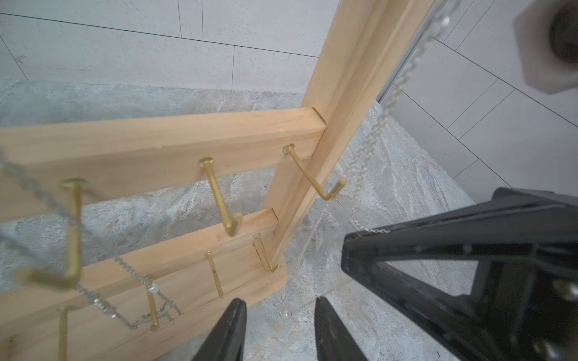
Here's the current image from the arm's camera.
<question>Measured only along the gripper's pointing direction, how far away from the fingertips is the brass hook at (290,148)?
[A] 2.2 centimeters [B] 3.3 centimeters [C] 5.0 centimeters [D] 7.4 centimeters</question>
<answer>[B]</answer>
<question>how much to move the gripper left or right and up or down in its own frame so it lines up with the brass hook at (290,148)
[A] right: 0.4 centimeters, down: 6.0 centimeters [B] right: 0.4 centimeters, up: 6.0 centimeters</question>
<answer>[B]</answer>
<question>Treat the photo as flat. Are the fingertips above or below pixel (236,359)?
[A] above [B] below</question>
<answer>[A]</answer>
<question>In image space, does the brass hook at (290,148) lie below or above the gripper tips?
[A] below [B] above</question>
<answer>[B]</answer>
